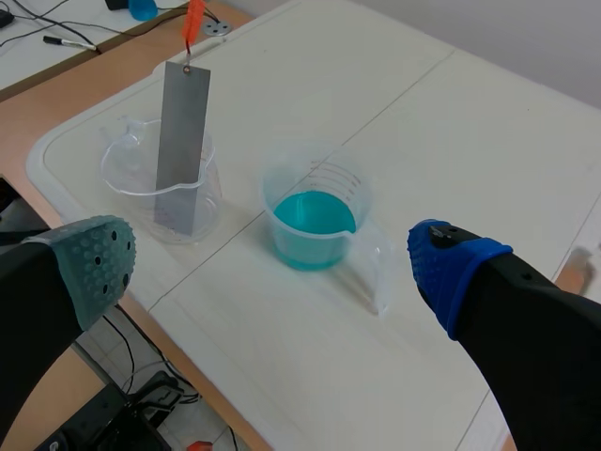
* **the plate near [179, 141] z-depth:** 0.328 meters
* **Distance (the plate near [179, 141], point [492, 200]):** 0.325 meters
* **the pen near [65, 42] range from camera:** 0.869 meters
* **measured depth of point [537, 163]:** 0.424 meters
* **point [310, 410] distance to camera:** 0.284 meters
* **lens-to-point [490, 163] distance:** 0.422 meters
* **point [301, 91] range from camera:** 0.485 meters
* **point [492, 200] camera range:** 0.394 meters
